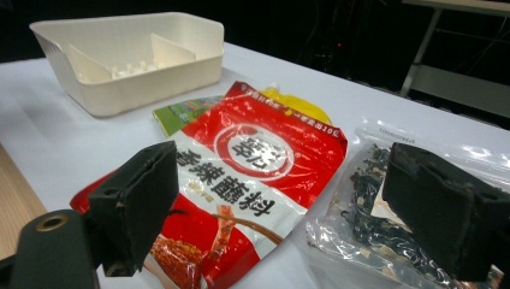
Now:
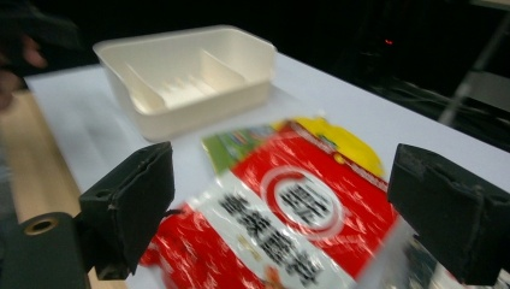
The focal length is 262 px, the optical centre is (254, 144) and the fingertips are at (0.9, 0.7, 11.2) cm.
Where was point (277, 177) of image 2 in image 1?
[228, 133]
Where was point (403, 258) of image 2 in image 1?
[350, 183]
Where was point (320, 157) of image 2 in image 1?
[270, 112]
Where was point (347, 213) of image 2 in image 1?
[297, 156]
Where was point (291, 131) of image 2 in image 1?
[241, 93]
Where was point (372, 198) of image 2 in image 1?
[322, 142]
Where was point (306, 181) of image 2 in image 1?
[257, 134]
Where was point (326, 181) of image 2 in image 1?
[276, 131]
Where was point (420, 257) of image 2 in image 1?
[365, 180]
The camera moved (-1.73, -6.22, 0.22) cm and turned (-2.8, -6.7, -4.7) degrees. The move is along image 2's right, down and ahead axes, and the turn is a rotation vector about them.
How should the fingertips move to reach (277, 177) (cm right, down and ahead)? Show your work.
In image 1: (228, 133)
Lens distortion: small
Without the rotation = (228, 133) rotated by (2.8, 6.7, 4.7) degrees = (260, 119)
Shift in y = 119 − 177 = -58 px
Pixels from centre = 119 − 144 = -25 px
Depth = (focal length × move down − pixels from centre × move ahead) / shift = (262 × (-6.22) − (-25) × 0.22) / (-58) = (-1629.64 − (-5.5)) / (-58) = -1624.14 / (-58) = 28.0 cm
Right of the camera = (x − centre x) × depth / focal length = (277 − 254) × 28.0 / 262 = 2.5 cm
Down from the camera = (y − centre y) × depth / focal length = (177 − 144) × 28.0 / 262 = 3.5 cm
Offset = (right, down, depth) − fingertips = (2.5, 3.5, 28.0) − (0.9, 0.7, 11.2) = (1.6, 2.8, 16.8) cm
Is that point where the fingertips would close? no
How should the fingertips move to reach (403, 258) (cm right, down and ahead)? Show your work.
In image 1: (350, 183)
Lens distortion: small
Without the rotation = (350, 183) rotated by (2.8, 6.7, 4.7) degrees = (382, 181)
Shift in y = 181 − 258 = -77 px
Pixels from centre = 181 − 144 = 37 px
Depth = (focal length × move down − pixels from centre × move ahead) / shift = (262 × (-6.22) − 37 × 0.22) / (-77) = (-1629.64 − 8.14) / (-77) = -1637.78 / (-77) = 21.3 cm
Right of the camera ≈ 12.2 cm
Down from the camera ≈ 9.4 cm
Offset = (right, down, depth) − fingertips = (12.2, 9.4, 21.3) − (0.9, 0.7, 11.2) = (11.3, 8.7, 10.1) cm
Is that point where the fingertips would close? no
